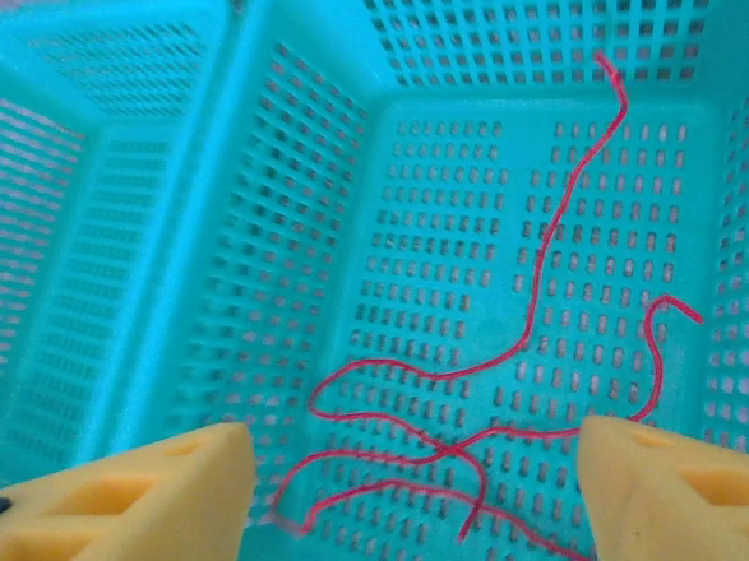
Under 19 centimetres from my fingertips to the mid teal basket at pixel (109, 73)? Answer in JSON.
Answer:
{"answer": false}
